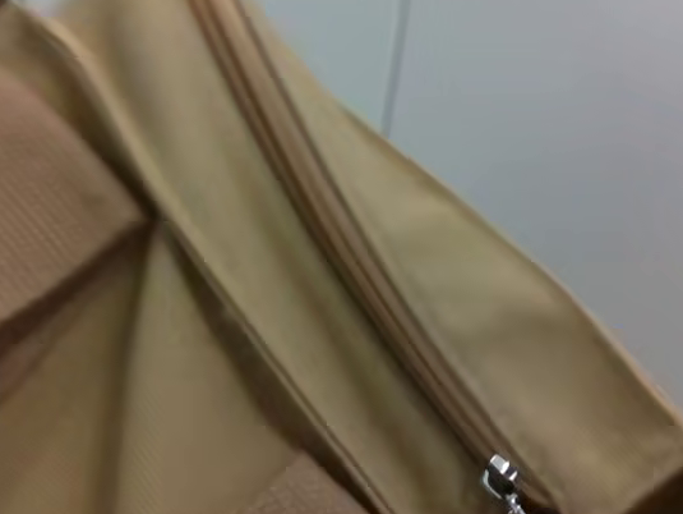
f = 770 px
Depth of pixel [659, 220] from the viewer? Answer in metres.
It's about 0.437 m away.
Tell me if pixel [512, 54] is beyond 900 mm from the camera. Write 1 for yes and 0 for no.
0
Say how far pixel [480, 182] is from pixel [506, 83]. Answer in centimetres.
About 6.2 cm apart.
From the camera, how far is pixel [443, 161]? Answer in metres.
Somewhere near 0.501 m.
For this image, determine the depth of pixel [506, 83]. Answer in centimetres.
It's roughly 47.3 cm from the lens.
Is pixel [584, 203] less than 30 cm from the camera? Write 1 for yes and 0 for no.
0
